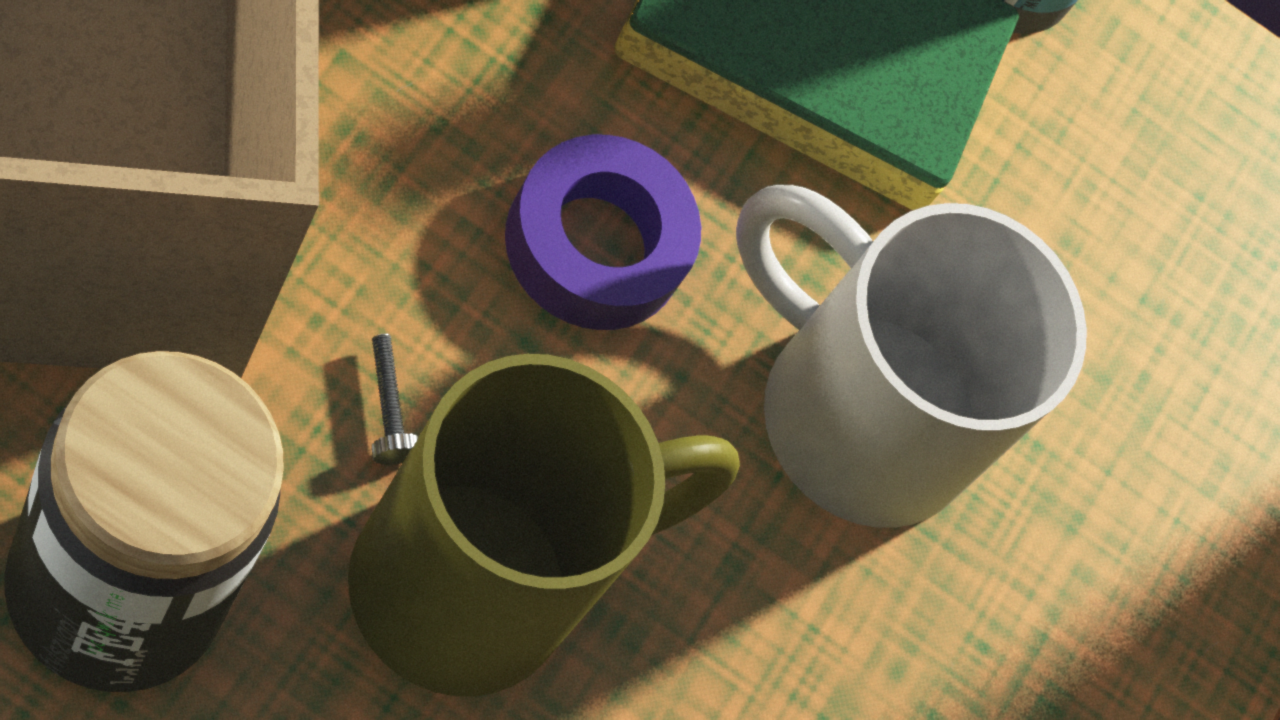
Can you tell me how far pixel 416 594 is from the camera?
0.848 m

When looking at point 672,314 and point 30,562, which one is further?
point 672,314

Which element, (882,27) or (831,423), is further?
(882,27)

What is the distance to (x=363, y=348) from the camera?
3.054 feet

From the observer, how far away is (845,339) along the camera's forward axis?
0.895 metres

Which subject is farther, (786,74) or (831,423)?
(786,74)

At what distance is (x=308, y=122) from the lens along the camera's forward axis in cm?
81.9

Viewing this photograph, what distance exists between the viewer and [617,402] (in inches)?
33.01

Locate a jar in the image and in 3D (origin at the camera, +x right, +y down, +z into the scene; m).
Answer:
(143, 520), at (-0.123, 0.040, 0.774)

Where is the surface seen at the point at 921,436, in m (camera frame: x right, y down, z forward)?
(0.080, 0.022, 0.893)

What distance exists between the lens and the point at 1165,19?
1.061m

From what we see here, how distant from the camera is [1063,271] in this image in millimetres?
911

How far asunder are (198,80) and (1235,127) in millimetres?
350

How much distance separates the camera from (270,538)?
900 mm

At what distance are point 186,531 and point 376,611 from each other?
4.43 inches

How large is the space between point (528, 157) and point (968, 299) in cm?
14.3

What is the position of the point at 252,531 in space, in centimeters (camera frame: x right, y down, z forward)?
(-9.7, 4.3, 78.3)

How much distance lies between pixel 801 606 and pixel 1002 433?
9.1cm
